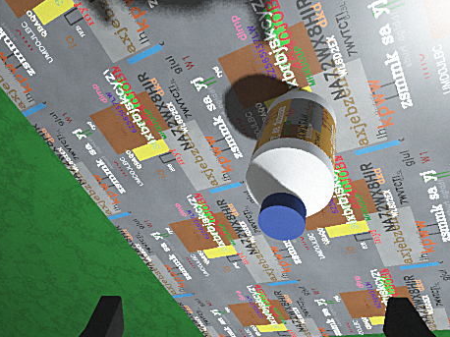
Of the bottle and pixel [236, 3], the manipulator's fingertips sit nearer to the bottle.
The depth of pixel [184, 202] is 44.0 cm.
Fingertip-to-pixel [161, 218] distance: 33.6 cm.
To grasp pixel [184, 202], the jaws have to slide left.
